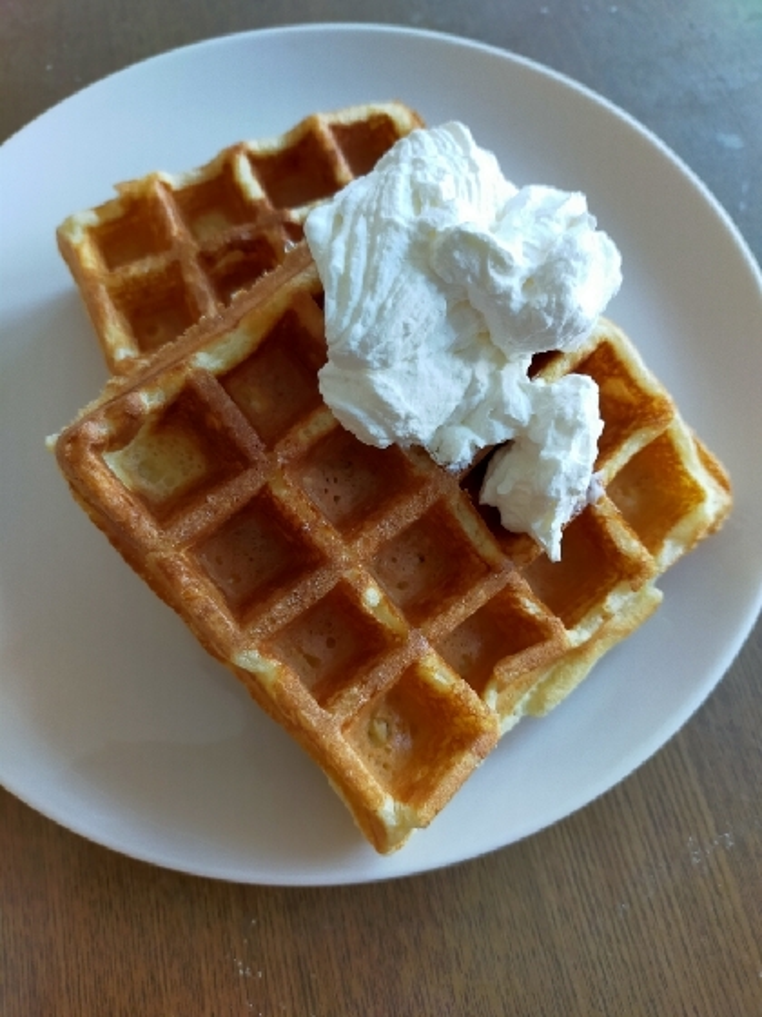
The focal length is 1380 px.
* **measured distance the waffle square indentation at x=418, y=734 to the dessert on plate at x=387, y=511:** 5.0 cm
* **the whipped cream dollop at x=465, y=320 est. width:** 6.5 cm
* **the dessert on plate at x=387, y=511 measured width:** 13.0 cm
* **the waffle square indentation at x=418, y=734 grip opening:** 2.5 cm
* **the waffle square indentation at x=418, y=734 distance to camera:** 30.3 cm
